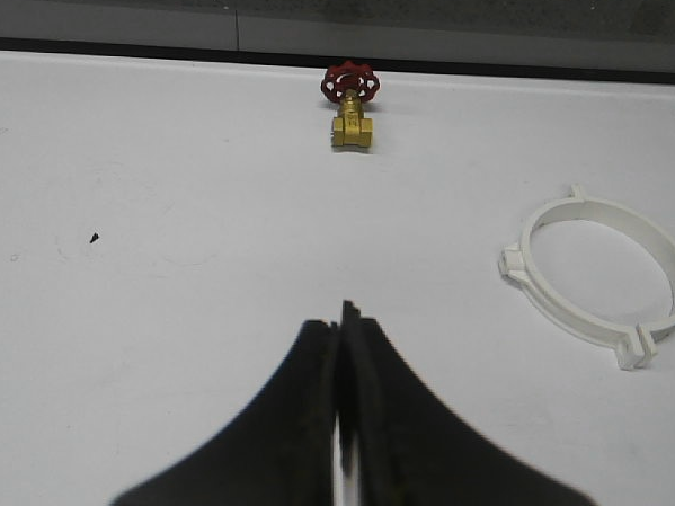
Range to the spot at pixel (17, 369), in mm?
Around 333mm
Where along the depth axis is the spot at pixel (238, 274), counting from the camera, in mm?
Around 388mm
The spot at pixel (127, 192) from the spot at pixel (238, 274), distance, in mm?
Around 118mm
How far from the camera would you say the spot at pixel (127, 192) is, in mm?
Around 426mm
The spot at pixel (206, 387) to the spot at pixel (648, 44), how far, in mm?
Around 517mm
